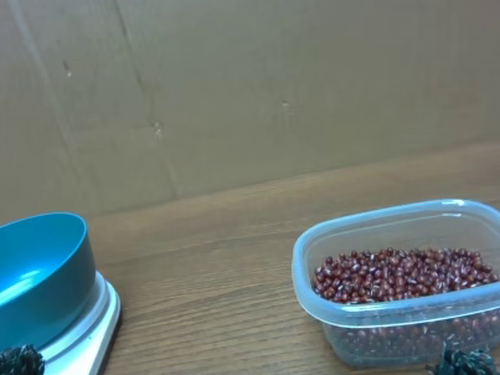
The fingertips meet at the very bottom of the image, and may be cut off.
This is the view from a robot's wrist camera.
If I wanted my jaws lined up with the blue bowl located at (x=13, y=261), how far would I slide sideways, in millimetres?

Just about 244 millimetres to the left.

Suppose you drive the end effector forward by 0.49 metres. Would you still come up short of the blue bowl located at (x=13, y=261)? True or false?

False.

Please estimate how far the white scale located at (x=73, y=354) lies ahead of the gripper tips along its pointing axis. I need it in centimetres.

That'd be 19.3 centimetres.

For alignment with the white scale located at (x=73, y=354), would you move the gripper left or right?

Left for the white scale located at (x=73, y=354).

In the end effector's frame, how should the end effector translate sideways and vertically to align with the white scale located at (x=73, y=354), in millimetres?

It's 144 millimetres to the left and 176 millimetres down.

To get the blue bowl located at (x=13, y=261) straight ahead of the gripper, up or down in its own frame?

To aim directly at the blue bowl located at (x=13, y=261), the end effector must shift, in its own frame, down.

